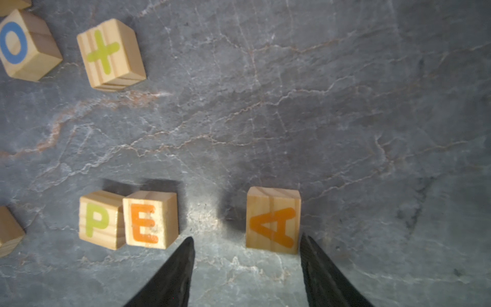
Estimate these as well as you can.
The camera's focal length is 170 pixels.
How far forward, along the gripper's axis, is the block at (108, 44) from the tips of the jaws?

The fingertips would draw level with the block at (108, 44) after a forward move of 5.2 cm.

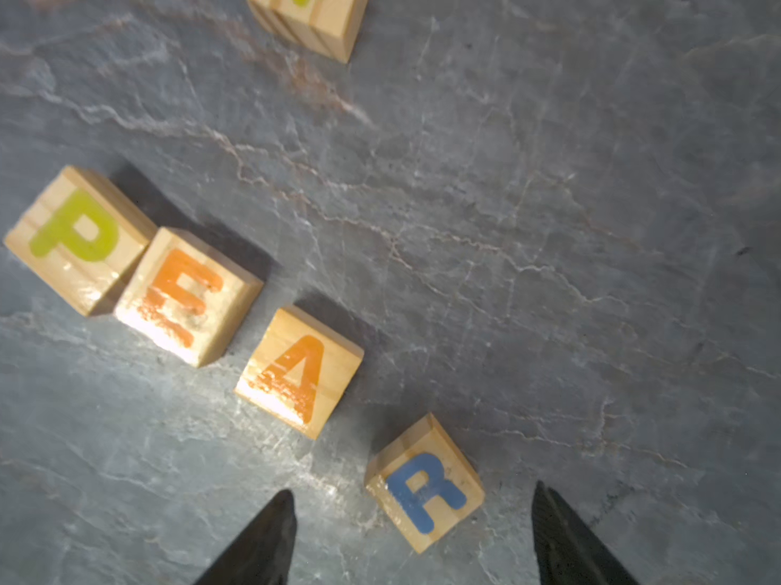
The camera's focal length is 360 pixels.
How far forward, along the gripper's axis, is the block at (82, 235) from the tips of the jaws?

The fingertips would draw level with the block at (82, 235) after a forward move of 3.9 cm.

